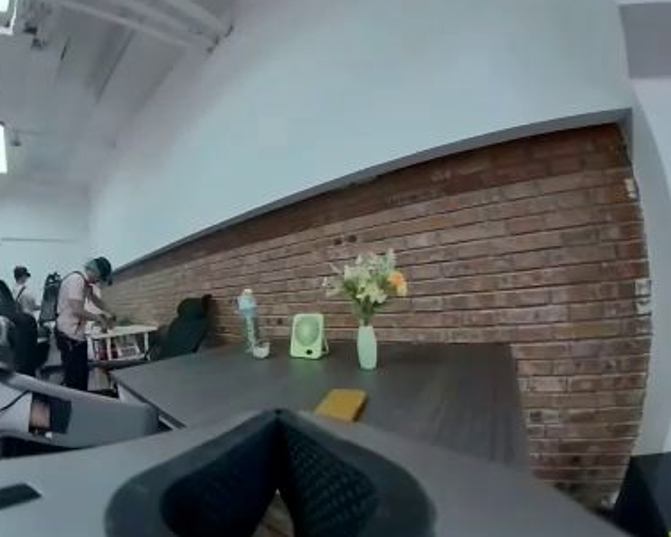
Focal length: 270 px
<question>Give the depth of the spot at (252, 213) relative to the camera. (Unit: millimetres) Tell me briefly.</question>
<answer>From the viewpoint of this photo, the spot at (252, 213) is 1327 mm away.</answer>
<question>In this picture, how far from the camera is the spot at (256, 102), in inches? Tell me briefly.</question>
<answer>The range from the camera to the spot at (256, 102) is 50.4 in.</answer>
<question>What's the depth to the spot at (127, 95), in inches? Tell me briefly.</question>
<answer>The estimated depth of the spot at (127, 95) from the camera is 78.0 in.</answer>
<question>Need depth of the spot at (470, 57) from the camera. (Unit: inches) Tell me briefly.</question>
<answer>From where the picture was taken, the spot at (470, 57) is about 30.6 in away.</answer>
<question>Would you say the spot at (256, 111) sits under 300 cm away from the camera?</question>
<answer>yes</answer>
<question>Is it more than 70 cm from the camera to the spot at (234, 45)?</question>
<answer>yes</answer>
